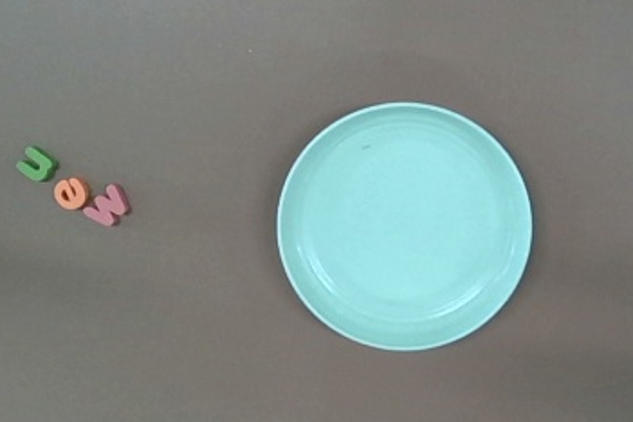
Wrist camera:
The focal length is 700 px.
Could you tell me the width of the round pale green plastic plate at 403,213? I need it in centimetres. Answer: 19.7 cm
What's the distance to the round pale green plastic plate at 403,213 from the camera position? I need it in centimetres. Answer: 56.2 cm
